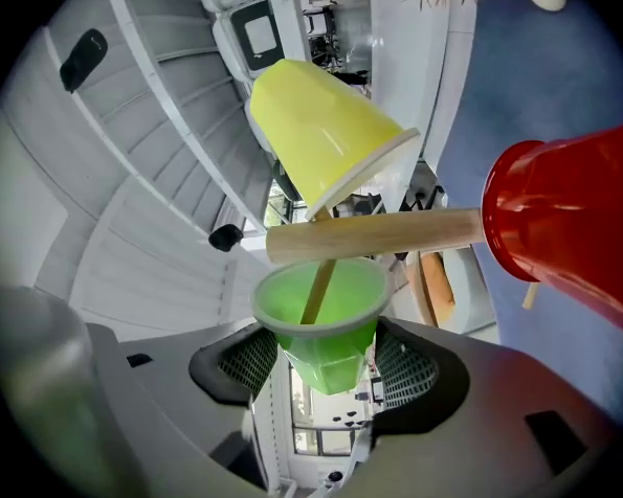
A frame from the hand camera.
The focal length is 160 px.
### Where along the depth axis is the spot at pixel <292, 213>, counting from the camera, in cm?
Looks like 559.2 centimeters.

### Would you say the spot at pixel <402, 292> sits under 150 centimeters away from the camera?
no

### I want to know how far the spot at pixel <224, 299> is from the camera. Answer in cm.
It's about 230.9 centimeters away.

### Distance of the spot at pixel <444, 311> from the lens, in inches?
Close to 33.4 inches.

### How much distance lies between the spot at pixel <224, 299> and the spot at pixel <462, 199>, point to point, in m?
The distance is about 2.823 meters.

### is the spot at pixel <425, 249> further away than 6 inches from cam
no

